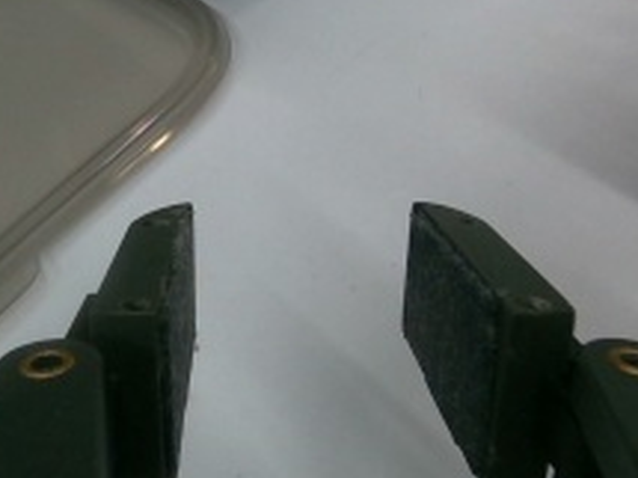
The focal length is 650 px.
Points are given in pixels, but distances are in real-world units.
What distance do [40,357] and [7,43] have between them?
193 millimetres

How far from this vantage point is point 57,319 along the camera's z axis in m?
0.164

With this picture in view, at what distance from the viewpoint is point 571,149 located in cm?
17.4

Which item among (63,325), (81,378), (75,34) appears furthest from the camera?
(75,34)

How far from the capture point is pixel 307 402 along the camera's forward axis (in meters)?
0.148

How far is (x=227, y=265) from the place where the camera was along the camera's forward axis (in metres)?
0.167

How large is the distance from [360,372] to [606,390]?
0.286ft

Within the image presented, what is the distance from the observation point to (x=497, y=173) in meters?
0.173

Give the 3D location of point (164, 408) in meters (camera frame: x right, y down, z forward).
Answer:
(-0.018, 0.019, 0.073)

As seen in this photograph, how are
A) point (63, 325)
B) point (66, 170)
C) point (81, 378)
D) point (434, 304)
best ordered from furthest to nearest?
point (66, 170) > point (63, 325) > point (434, 304) > point (81, 378)

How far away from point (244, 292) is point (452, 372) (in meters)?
0.085

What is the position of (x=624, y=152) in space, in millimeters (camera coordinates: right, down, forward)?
(77, -22, 172)

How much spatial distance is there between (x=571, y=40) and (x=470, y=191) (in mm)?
61

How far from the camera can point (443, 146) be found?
0.588ft

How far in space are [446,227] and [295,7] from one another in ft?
0.486

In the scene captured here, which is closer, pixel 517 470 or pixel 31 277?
pixel 517 470

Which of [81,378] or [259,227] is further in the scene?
[259,227]

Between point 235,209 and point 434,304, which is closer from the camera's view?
point 434,304

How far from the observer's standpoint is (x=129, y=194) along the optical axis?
0.599ft

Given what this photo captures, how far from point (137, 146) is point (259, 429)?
9.2 cm

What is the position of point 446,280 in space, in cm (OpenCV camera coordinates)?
(1.6, 0.5, 8.6)

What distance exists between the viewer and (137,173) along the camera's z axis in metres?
0.186

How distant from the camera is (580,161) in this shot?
0.172 m
